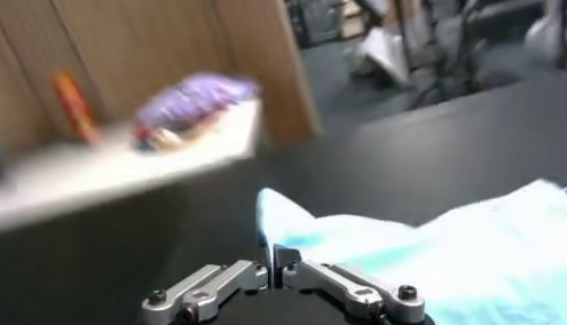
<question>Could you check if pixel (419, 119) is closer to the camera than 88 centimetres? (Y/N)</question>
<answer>Y</answer>
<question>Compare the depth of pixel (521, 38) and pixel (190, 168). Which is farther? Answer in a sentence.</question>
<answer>I'd go with pixel (521, 38).</answer>
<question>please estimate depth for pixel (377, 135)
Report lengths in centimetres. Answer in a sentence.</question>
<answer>It's about 54.2 centimetres away.</answer>
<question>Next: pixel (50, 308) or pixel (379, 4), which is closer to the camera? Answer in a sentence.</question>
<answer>Pixel (50, 308) is closer.</answer>
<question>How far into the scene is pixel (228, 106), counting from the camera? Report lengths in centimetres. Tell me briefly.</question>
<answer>85.8 centimetres.</answer>
